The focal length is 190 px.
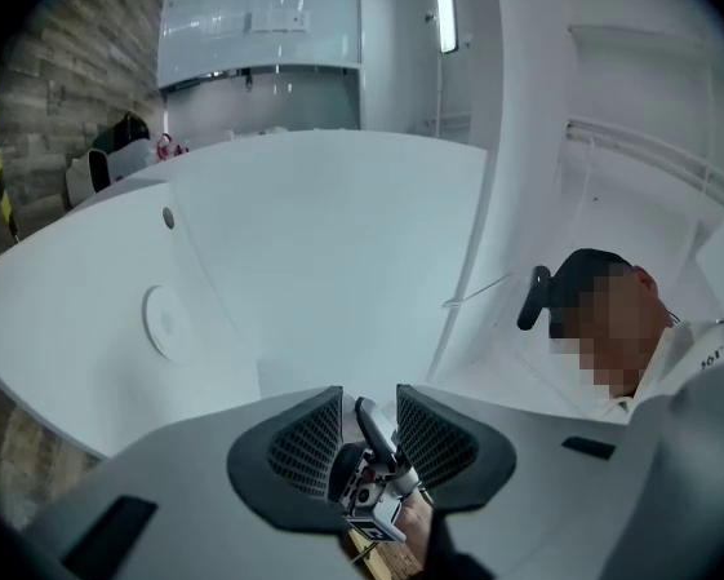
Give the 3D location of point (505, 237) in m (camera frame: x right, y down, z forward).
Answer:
(1.116, -0.415, 1.269)

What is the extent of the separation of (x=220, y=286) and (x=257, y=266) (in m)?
0.163

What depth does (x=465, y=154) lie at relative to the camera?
0.798 m

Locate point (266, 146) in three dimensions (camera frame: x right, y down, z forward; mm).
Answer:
(-304, -443, 495)

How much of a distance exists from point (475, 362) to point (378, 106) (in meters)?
3.808

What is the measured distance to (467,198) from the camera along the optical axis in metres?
0.960

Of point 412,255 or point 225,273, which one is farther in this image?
point 412,255

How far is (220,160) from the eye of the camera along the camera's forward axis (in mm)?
456

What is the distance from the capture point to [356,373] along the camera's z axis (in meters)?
1.371

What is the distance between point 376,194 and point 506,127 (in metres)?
0.919

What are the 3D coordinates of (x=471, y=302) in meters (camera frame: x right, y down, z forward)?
(0.932, 0.114, 1.510)

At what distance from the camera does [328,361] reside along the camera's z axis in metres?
1.151

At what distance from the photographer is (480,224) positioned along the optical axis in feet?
3.512

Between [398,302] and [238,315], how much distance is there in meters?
0.841

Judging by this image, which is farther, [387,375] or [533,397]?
[533,397]

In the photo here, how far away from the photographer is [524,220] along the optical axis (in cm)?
129.1

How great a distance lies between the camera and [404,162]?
27.91 inches

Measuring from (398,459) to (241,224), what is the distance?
73.6cm

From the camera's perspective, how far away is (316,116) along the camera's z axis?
1986 millimetres

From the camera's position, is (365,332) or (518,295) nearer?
(365,332)

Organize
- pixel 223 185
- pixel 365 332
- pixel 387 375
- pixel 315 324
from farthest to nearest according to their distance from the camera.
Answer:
pixel 387 375 > pixel 365 332 > pixel 315 324 > pixel 223 185

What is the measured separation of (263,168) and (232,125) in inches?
90.03

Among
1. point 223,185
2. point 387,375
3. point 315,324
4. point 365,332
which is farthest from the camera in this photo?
point 387,375
